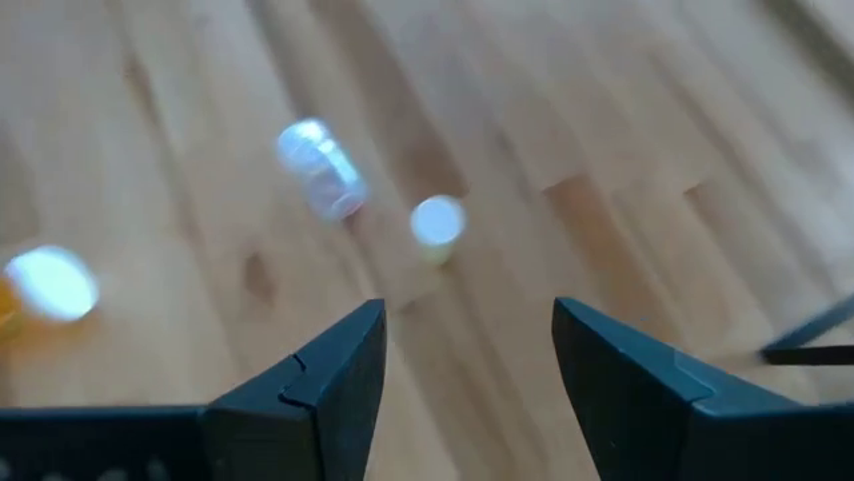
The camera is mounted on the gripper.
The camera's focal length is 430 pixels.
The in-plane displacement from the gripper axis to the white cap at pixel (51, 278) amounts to 0.236 m to the left and 0.053 m down.
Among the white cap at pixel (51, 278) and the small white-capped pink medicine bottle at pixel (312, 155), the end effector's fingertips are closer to the small white-capped pink medicine bottle.
